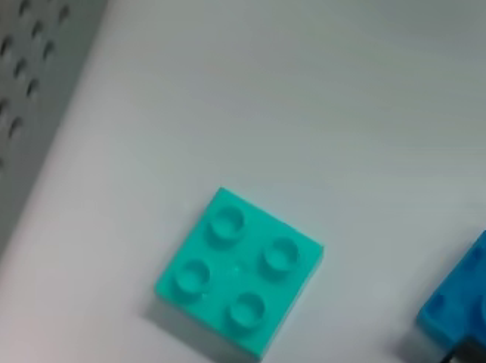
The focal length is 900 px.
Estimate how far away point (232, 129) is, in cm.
24.7
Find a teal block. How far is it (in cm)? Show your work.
Pixel: (237, 275)
Edge pixels: (205, 325), (271, 217)
Apparent size = √((271 − 205)² + (325 − 217)²) = 127 px
Actual size ≈ 3.1 cm
Depth = focal length × actual size / apparent size = 900 × 3.1 / 127 = 22.0 cm
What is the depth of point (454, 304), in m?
0.217
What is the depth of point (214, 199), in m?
0.227
